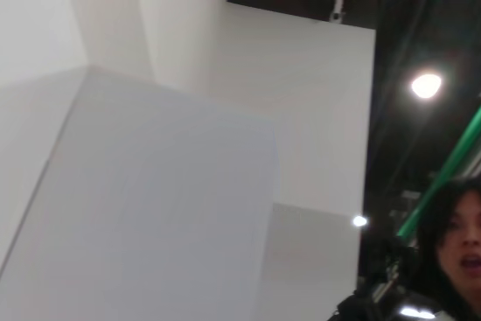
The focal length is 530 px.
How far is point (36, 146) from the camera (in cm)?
87.7
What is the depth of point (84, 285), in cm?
85.7
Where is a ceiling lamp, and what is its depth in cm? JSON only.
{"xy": [426, 85], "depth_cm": 397.8}
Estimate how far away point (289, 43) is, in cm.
264.4
